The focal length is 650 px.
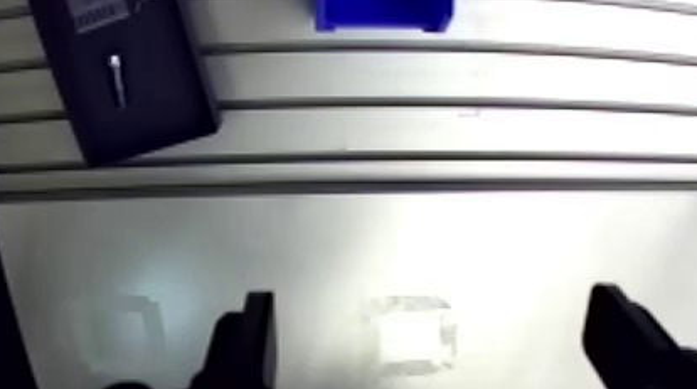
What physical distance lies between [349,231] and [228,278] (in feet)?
0.410

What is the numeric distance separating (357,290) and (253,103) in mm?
202

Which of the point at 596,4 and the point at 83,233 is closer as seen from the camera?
the point at 596,4

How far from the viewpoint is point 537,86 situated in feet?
1.840

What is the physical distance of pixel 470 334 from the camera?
25.22 inches

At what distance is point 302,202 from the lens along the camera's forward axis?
1.905ft

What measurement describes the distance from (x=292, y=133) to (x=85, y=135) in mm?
185

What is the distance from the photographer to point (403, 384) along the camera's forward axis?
2.164 feet

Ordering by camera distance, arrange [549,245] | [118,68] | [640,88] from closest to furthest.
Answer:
1. [118,68]
2. [640,88]
3. [549,245]

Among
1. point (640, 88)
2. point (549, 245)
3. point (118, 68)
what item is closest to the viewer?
point (118, 68)

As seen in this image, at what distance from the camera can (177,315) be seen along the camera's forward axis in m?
0.619

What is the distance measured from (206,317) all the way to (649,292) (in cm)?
46.1

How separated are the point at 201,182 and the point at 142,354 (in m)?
0.201

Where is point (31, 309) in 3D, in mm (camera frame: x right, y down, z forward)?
(-331, 117, 609)

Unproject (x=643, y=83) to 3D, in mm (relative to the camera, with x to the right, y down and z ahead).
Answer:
(280, -108, 562)

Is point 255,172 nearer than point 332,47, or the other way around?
point 332,47

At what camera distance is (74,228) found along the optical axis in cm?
58.0

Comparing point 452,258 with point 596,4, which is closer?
point 596,4

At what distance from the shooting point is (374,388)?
66.1 cm

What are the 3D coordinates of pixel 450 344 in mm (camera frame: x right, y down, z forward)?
(105, 152, 642)

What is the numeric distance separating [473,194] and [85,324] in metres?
0.410

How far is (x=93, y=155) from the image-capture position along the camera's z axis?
0.543 metres

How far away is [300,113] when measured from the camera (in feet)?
1.842
